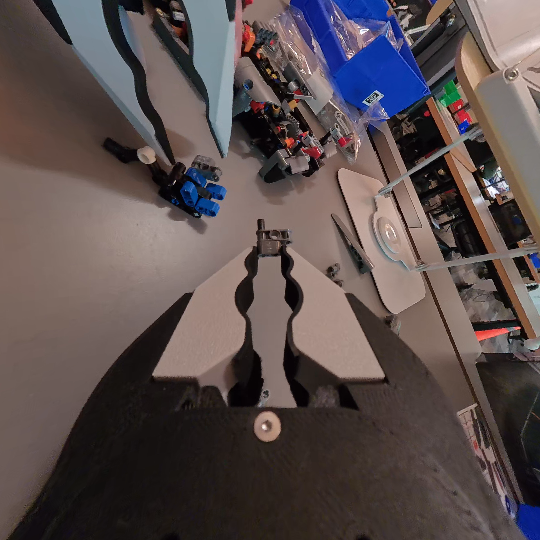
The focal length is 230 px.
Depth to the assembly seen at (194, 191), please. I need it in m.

0.154 m

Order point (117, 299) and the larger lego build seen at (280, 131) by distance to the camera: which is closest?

Point (117, 299)

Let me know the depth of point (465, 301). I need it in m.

3.391 m

